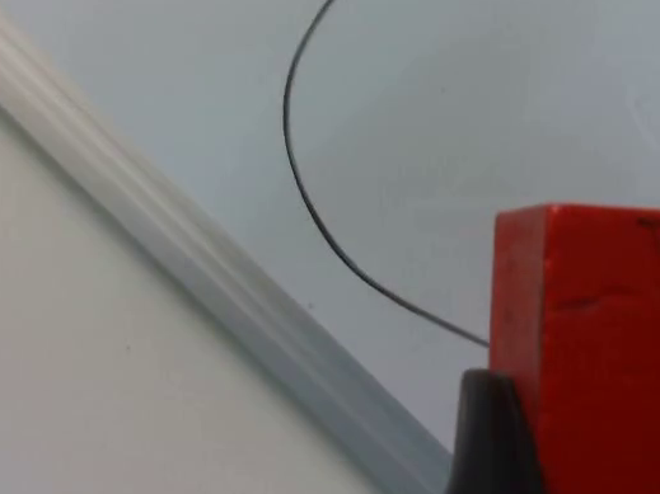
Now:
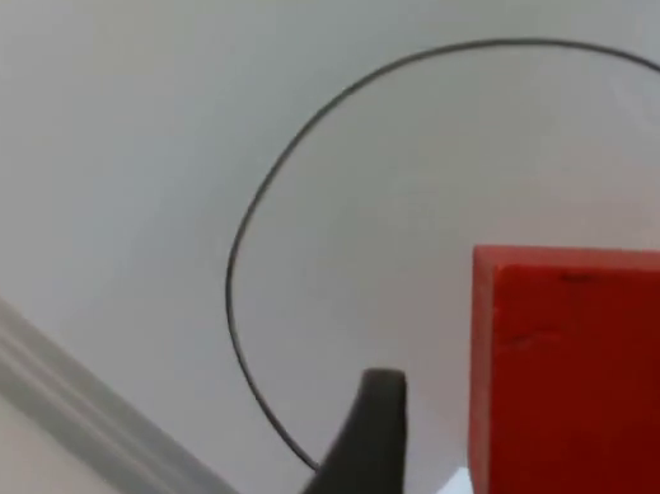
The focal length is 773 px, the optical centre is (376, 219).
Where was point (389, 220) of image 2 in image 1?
[439, 48]
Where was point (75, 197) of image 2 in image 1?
[161, 9]
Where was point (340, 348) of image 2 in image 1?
[386, 160]
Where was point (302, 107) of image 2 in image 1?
out of view
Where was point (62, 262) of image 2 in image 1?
[145, 66]
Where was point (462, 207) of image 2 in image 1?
[504, 40]
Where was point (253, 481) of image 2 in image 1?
[300, 274]
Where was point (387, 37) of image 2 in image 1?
out of view
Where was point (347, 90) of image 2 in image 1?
out of view
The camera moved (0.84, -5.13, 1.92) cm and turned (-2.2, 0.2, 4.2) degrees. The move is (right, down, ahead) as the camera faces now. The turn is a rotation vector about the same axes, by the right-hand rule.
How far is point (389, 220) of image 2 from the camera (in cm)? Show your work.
Same point in image 1: (439, 48)
Lens distortion: small
Without the rotation = (439, 48) rotated by (2.2, -0.2, -4.2) degrees = (423, 13)
Shift in y = 13 − 220 = -207 px
Pixels from centre = 13 − 219 = -206 px
Depth = (focal length × move down − pixels from centre × move ahead) / shift = (773 × (-5.13) − (-206) × 1.92) / (-207) = (-3965.49 − (-395.52)) / (-207) = -3569.97 / (-207) = 17.2 cm
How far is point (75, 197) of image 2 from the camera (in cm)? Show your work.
Same point in image 1: (161, 9)
Lens distortion: small
Without the rotation = (161, 9) rotated by (2.2, -0.2, -4.2) degrees = (140, -7)
Shift in y = -7 − 197 = -204 px
Pixels from centre = -7 − 219 = -226 px
Depth = (focal length × move down − pixels from centre × move ahead) / shift = (773 × (-5.13) − (-226) × 1.92) / (-204) = (-3965.49 − (-433.92)) / (-204) = -3531.57 / (-204) = 17.3 cm
